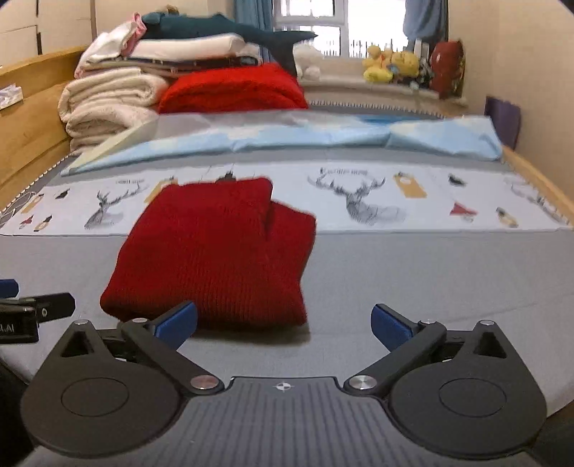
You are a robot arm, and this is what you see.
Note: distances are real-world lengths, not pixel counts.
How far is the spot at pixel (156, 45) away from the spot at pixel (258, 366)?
Around 49.4 in, point to point.
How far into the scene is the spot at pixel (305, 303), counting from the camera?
I'd estimate 13.7 in.
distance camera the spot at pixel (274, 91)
Roughly 33.5 in from the viewpoint.
